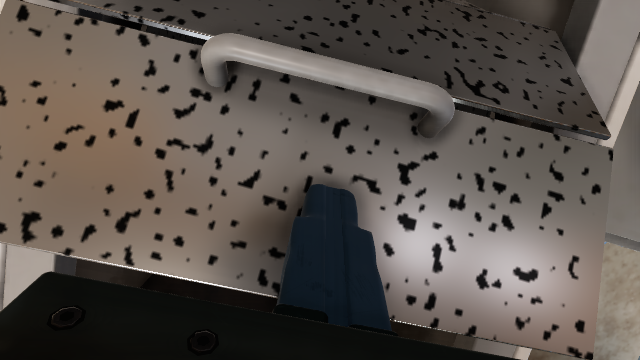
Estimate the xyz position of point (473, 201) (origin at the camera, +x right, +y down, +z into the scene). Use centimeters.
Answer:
(7.2, 1.0, 16.5)

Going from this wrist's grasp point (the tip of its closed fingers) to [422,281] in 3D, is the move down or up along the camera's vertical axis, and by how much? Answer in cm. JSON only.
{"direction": "down", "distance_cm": 3.4}

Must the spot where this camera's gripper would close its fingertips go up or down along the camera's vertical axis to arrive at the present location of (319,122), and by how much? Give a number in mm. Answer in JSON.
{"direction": "up", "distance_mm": 38}

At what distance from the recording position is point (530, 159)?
170 mm

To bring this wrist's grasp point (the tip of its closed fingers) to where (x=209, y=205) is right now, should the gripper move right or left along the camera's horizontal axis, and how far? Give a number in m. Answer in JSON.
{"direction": "left", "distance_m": 0.051}

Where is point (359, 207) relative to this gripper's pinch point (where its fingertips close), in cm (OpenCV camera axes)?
(1.5, 0.1, 0.7)

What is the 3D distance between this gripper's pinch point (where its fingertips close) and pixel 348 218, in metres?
0.03

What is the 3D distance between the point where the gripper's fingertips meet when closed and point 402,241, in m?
0.04

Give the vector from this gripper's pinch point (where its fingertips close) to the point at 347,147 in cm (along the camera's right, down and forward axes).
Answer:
(1.0, -2.7, 1.0)

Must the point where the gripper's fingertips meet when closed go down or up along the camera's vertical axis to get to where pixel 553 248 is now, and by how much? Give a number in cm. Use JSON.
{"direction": "down", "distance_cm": 2.1}

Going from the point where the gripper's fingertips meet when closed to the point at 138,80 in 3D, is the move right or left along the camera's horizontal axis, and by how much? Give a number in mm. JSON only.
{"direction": "left", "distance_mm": 83}

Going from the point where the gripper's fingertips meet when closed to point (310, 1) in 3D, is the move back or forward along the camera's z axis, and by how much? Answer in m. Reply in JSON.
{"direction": "forward", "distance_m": 0.047}

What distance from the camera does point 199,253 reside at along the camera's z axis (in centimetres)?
15.0

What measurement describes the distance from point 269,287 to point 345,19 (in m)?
0.15

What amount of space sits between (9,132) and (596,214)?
268 millimetres

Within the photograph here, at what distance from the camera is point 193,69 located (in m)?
0.16

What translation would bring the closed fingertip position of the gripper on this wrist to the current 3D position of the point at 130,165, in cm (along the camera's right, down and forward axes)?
(-8.5, -1.8, -0.1)

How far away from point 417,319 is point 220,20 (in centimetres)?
16.8

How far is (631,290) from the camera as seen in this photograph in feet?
3.71

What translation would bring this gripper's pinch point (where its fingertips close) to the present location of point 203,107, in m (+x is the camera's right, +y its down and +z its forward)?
(-0.055, -0.044, 0.005)
